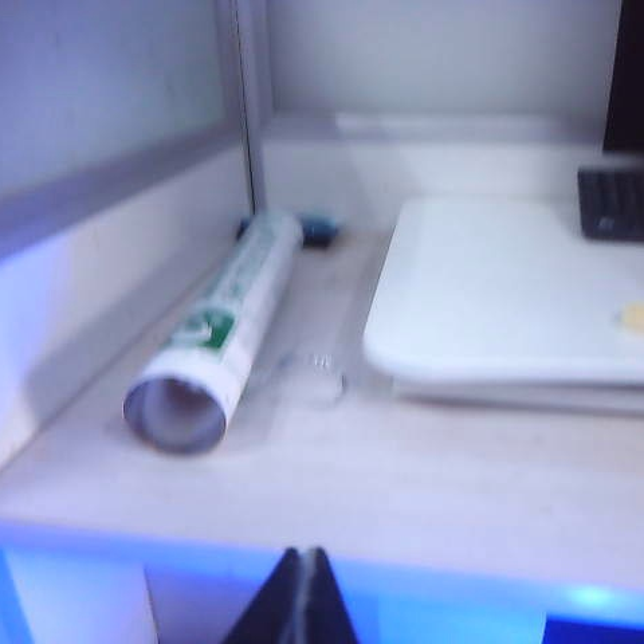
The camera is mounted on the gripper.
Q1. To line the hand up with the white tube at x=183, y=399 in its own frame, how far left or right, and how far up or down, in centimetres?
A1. 12.2 to the left, 17.2 down

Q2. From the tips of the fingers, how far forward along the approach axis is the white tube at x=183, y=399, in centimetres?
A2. 28.0

